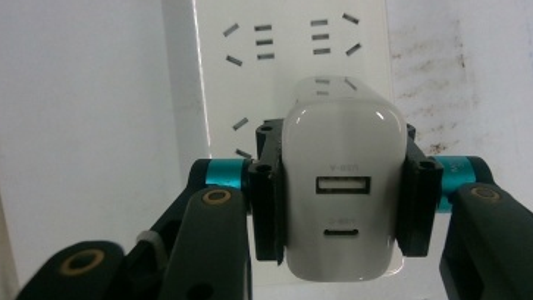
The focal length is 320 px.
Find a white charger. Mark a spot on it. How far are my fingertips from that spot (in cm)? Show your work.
Where the fingertips would meet: at (331, 181), depth: about 11.2 cm
White charger: at (344, 127), depth: about 8.4 cm
Forward = object depth - fingertip depth = 8.4 - 11.2 = -2.8 cm
Right of the fingertips: about 0.1 cm
Down from the fingertips: about -1.6 cm
Distance = sqrt(forward^2 + right^2 + down^2) = sqrt((-2.8)^2 + 0.1^2 + (-1.6)^2) = 3.2 cm
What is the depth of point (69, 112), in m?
0.172
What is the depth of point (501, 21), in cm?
17.2
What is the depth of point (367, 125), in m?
0.084
